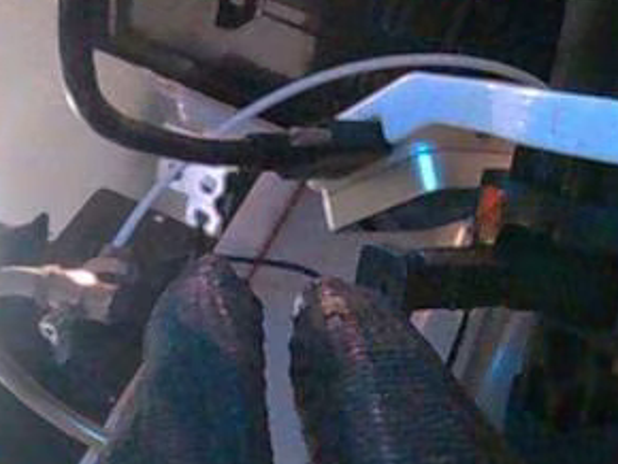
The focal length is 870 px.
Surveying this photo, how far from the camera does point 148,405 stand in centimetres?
7.1

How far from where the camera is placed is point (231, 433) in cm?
6.7

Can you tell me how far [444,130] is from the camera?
16.7cm

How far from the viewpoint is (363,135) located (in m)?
0.169

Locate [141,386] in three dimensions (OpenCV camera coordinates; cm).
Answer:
(-1.5, 1.4, 7.7)

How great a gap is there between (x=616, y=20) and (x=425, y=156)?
0.138ft

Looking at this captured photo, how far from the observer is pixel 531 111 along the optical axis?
0.483 feet

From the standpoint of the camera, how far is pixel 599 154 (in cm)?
13.7

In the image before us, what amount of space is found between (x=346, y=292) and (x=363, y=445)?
2.3 centimetres

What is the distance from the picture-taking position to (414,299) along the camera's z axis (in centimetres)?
15.3

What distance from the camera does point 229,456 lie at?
6.5cm

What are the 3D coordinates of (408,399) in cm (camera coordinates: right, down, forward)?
(0.8, 1.4, 7.0)

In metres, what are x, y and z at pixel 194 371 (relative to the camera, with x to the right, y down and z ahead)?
(-0.010, 0.012, 0.073)

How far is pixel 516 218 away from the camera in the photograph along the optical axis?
0.158 m
